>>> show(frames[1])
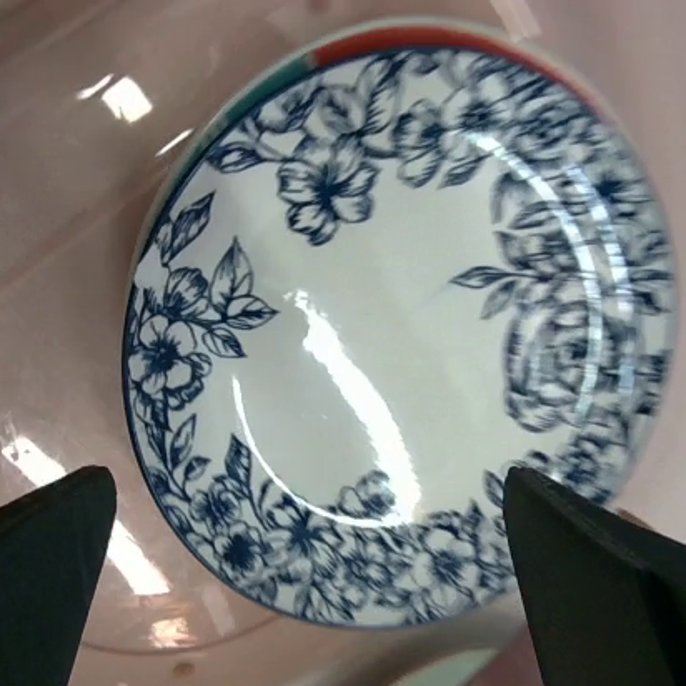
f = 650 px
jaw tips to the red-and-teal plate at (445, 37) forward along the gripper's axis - 14.1 centimeters
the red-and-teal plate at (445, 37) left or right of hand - right
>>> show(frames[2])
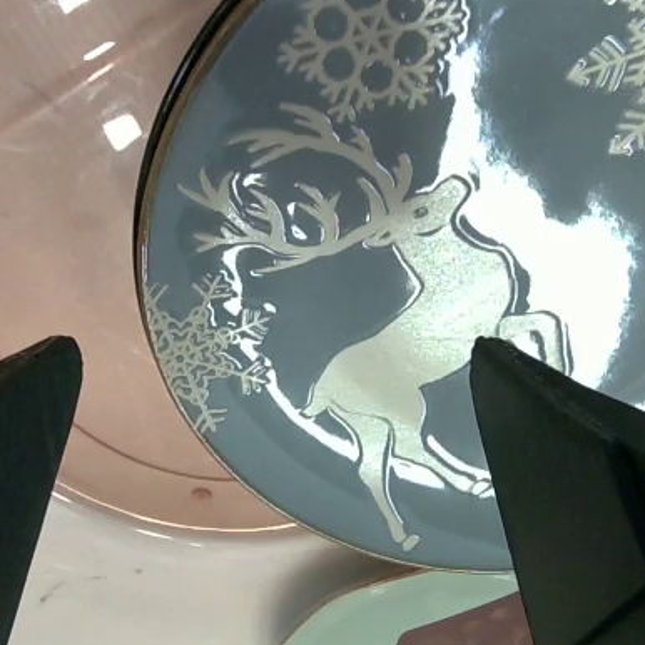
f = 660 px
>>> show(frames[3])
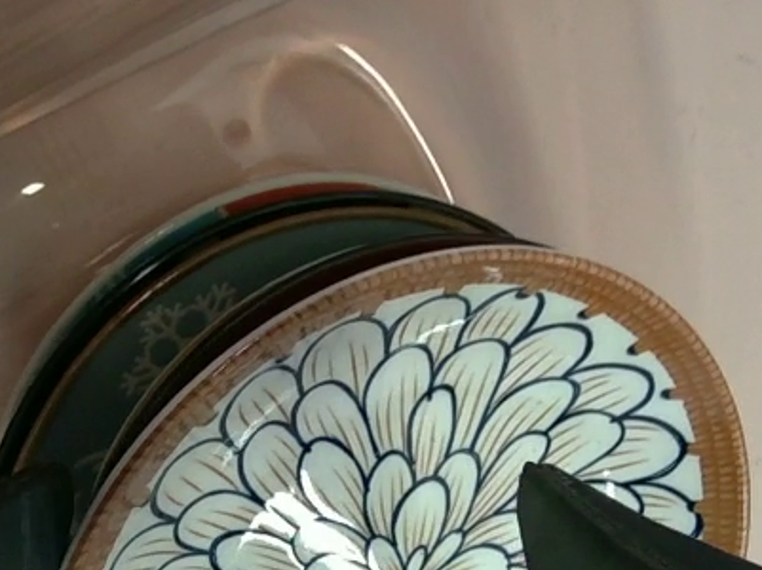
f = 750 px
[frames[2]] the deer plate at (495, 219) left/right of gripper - right
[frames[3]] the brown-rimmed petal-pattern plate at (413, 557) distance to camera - 20.6 centimeters
